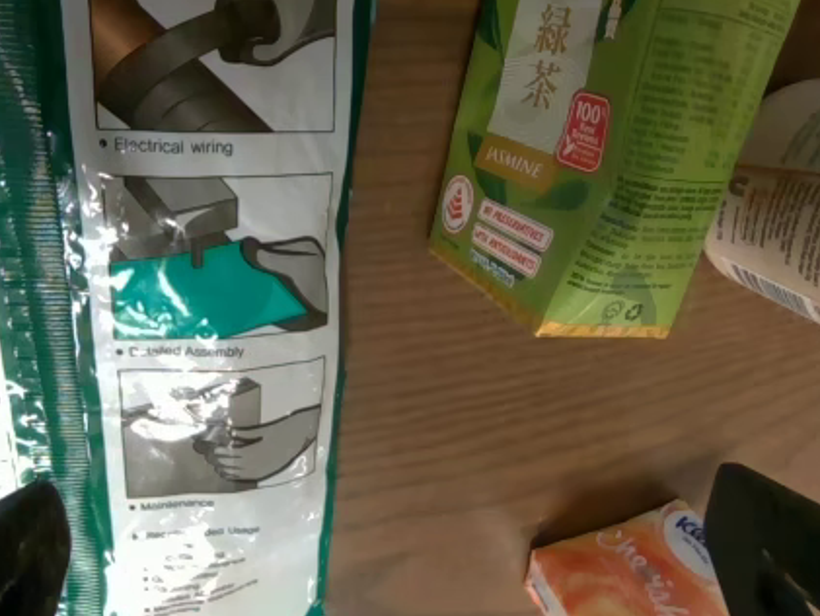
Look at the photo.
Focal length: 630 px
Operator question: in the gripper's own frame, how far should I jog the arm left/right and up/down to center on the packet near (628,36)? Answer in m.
Right by 0.046 meters, up by 0.067 meters

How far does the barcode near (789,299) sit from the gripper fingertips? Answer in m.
About 0.144 meters

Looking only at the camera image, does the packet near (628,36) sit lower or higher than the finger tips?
Higher

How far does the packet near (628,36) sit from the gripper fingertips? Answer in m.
About 0.097 meters

